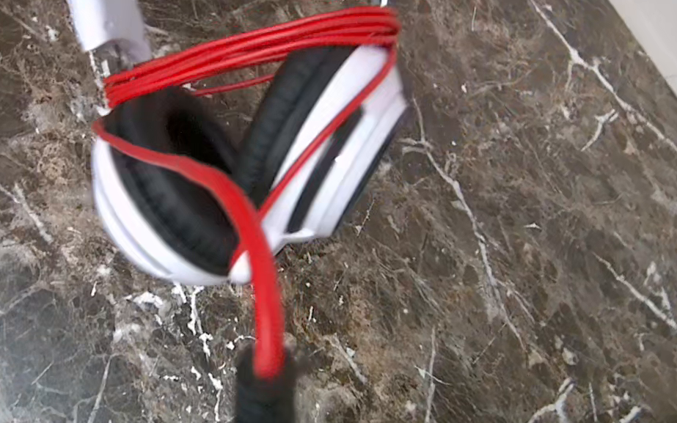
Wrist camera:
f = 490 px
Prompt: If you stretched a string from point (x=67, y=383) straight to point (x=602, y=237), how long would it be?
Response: 48.2 cm

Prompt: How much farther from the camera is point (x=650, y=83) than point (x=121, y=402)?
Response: 27.1 cm

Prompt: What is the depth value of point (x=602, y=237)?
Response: 51.4 cm

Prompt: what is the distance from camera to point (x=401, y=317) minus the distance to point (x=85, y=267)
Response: 8.4 cm

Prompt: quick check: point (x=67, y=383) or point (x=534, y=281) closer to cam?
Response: point (x=67, y=383)

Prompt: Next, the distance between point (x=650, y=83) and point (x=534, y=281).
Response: 27.9 cm

